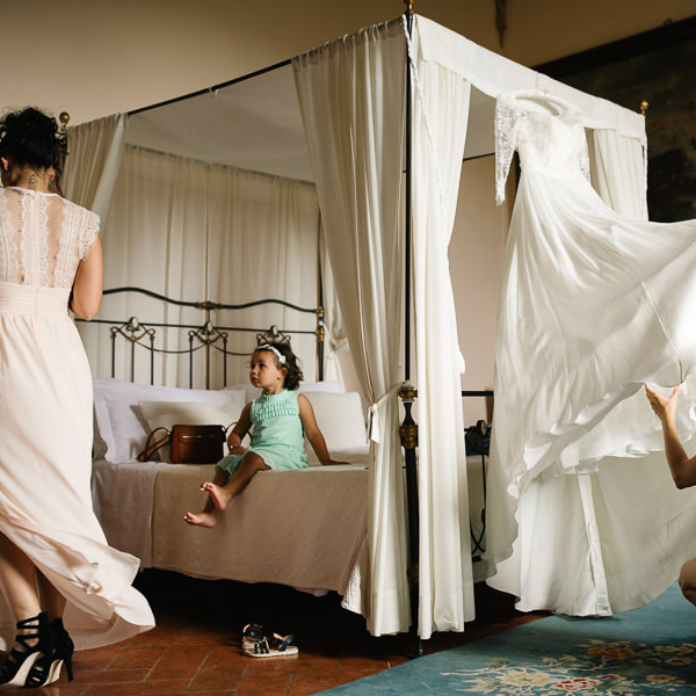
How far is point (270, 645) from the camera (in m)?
3.102
